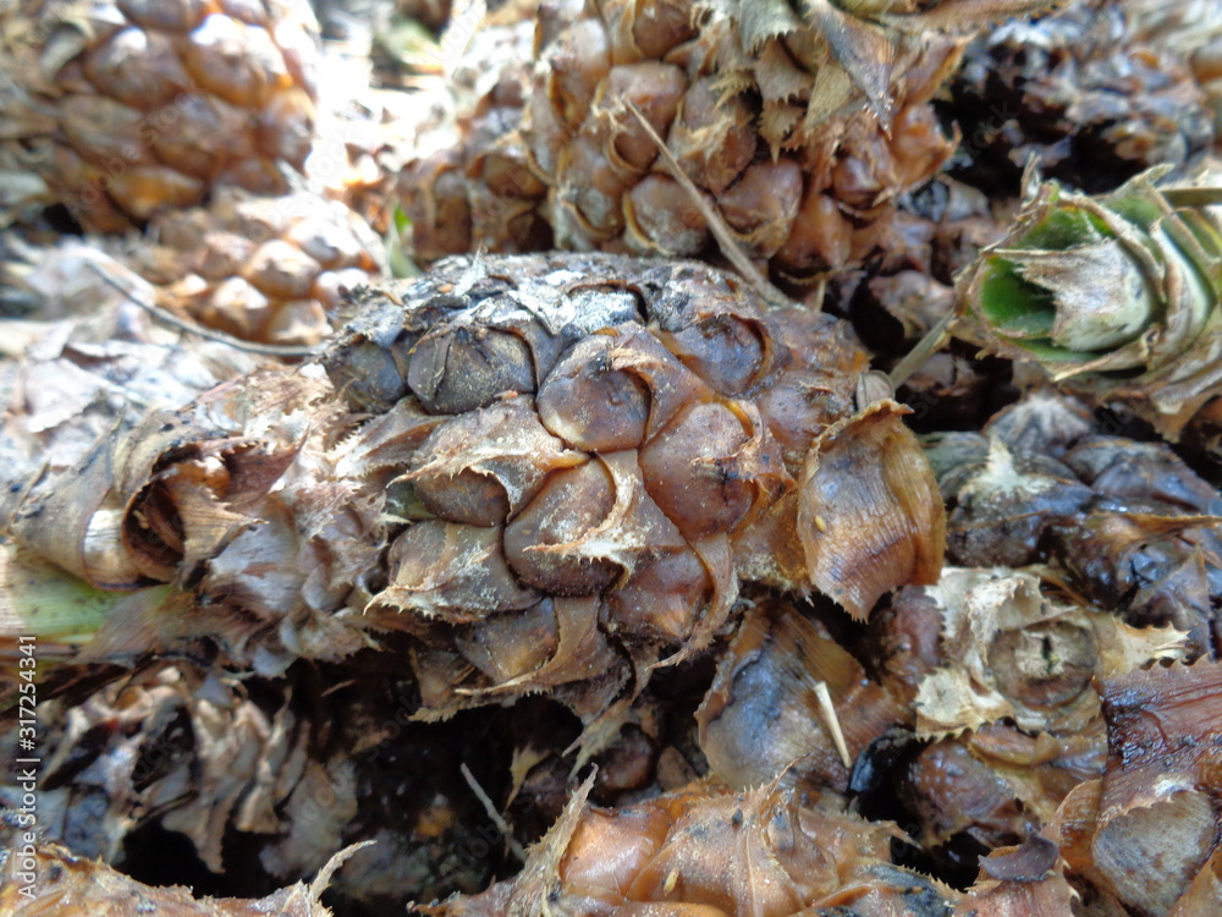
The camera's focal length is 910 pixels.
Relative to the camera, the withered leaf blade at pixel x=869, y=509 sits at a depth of 6.5 in.
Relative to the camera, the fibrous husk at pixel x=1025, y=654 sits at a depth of 6.7 in.
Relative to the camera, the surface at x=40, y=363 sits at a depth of 8.4 in.
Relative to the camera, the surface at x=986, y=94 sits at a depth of 9.1 in.
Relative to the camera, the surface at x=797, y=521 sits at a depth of 6.2 in.
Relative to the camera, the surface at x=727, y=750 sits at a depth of 6.7 in.
